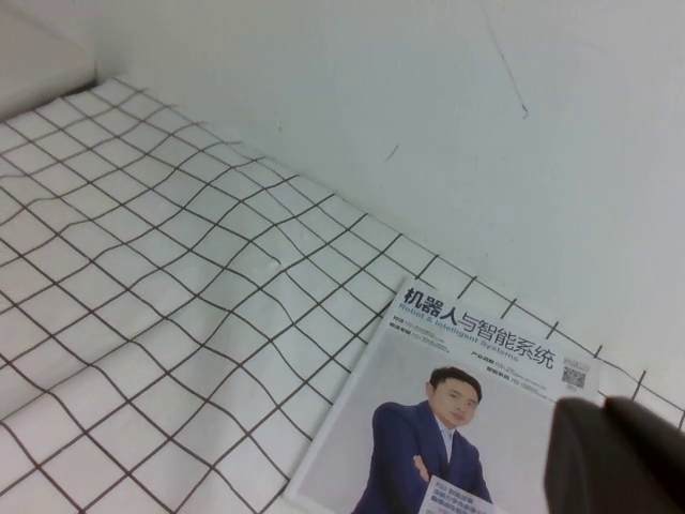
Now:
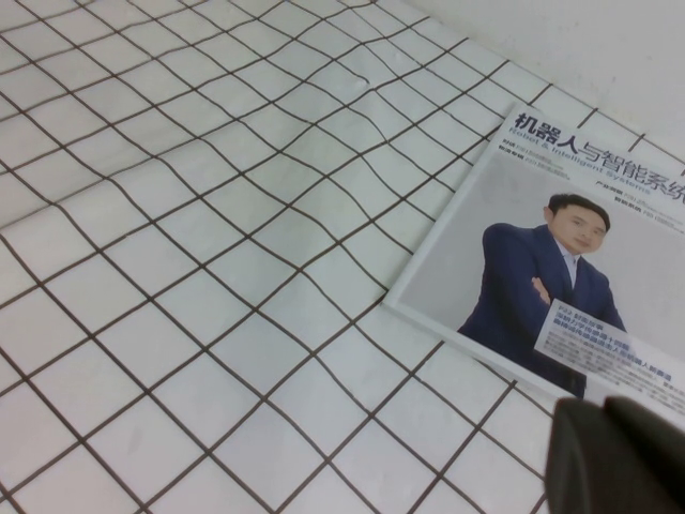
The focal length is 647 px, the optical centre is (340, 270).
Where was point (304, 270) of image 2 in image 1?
[216, 467]
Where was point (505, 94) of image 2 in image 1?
[397, 269]
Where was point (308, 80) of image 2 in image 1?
[228, 267]
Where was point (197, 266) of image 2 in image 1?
[124, 474]
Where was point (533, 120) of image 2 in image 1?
[420, 294]
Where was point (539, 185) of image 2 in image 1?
[423, 360]
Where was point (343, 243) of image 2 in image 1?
[251, 434]
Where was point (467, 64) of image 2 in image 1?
[365, 241]
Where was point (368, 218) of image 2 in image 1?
[275, 405]
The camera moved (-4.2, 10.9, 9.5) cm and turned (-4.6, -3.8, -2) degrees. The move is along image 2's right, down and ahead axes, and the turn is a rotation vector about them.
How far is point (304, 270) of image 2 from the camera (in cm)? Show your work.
Match in image 1: (216, 467)
Lens distortion: small
Without the rotation = (216, 467) rotated by (4.6, 3.8, 2) degrees = (256, 406)
Parallax in y = 406 - 270 = 136 px
Pixels from centre = 406 - 270 = 136 px
Depth = (focal length * move down - pixels from centre * move ahead) / parallax = (647 * 10.9 - 136 * 9.5) / 136 = (7052.3 - 1292) / 136 = 5760.3 / 136 = 42.4 cm
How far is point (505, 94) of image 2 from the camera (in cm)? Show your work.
Match in image 1: (397, 269)
Lens distortion: small
Without the rotation = (397, 269) rotated by (4.6, 3.8, 2) degrees = (442, 219)
Parallax in y = 219 - 94 = 125 px
Pixels from centre = 219 - 270 = -51 px
Depth = (focal length * move down - pixels from centre * move ahead) / parallax = (647 * 10.9 - (-51) * 9.5) / 125 = (7052.3 - (-484.5)) / 125 = 7536.8 / 125 = 60.3 cm
